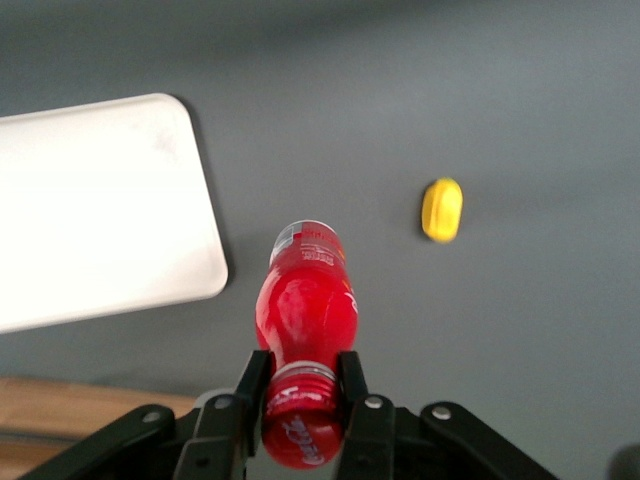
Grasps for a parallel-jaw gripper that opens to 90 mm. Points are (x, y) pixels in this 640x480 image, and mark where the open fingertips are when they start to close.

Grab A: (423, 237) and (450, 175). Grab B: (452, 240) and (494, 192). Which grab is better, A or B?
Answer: A

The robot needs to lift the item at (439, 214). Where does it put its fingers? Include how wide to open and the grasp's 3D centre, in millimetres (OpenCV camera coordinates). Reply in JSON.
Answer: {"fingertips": [[412, 202], [462, 215]], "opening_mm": 73, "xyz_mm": [151, -42, 516]}

